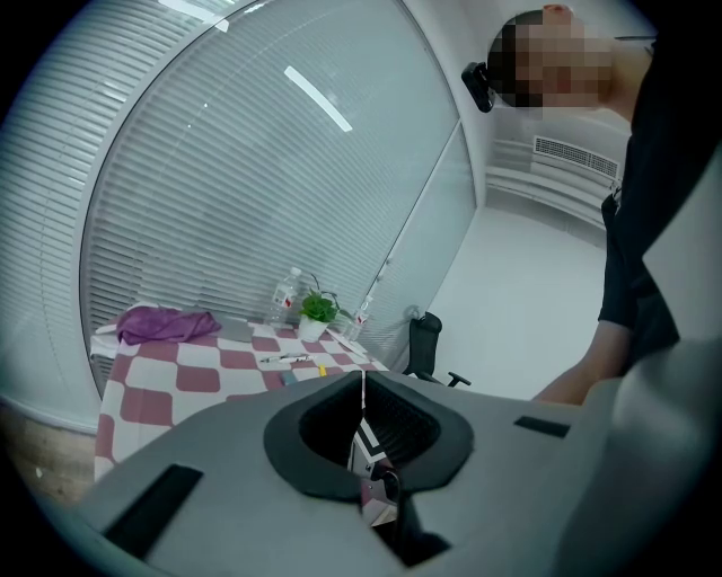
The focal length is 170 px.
Is the spot at pixel (459, 353) farther from the camera than the spot at pixel (350, 354), or is it the other way around?
Answer:
The spot at pixel (459, 353) is deeper.
Measure how far the spot at pixel (251, 242) and the spot at pixel (454, 309) are from each other. (in metres)
Answer:
Somewhere around 1.84 m.
Any idea how far the spot at pixel (475, 276) is from the spot at pixel (457, 267)? (in metres)
Answer:
Around 0.22 m, point to point.
Measured from the camera, is the spot at pixel (251, 242) farther than the spot at pixel (475, 276)? Yes or no?
Answer:
No.
Report the depth value at the spot at pixel (454, 309). (in metres)
Answer:
Somewhere near 1.69 m.
